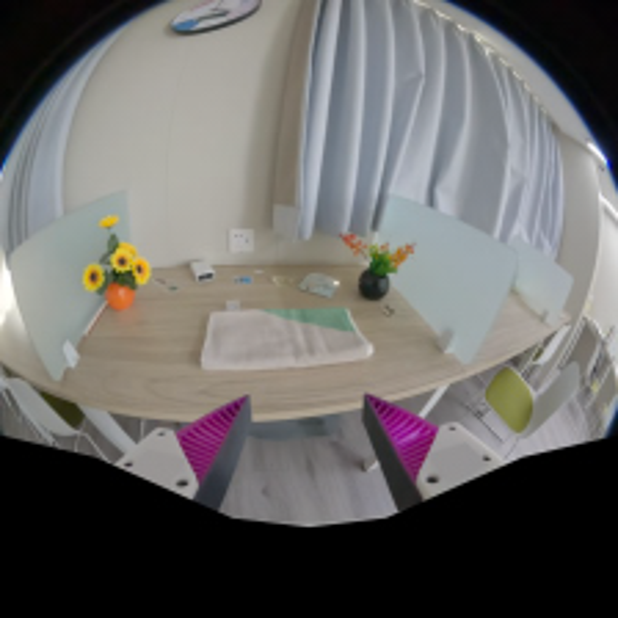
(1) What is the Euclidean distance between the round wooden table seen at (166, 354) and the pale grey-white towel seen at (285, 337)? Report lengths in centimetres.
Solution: About 27.2 cm apart.
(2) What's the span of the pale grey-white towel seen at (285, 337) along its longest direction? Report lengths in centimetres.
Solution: Looks like 36.7 cm.
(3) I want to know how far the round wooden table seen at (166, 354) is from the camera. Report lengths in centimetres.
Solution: The depth is 45.5 cm.
